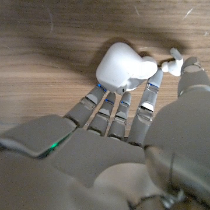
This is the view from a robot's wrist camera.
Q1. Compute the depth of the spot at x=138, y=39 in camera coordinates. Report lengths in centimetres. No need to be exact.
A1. Roughly 12 cm from the viewpoint.

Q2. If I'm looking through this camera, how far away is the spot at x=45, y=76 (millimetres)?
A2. The spot at x=45, y=76 sits about 190 mm away.

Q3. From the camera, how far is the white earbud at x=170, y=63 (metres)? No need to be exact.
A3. It's about 0.13 m away.

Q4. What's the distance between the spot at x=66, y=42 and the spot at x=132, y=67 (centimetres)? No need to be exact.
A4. About 7 cm, straight-line.

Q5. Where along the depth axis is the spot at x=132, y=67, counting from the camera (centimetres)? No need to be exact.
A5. Roughly 12 cm.

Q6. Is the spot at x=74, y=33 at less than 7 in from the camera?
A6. Yes.

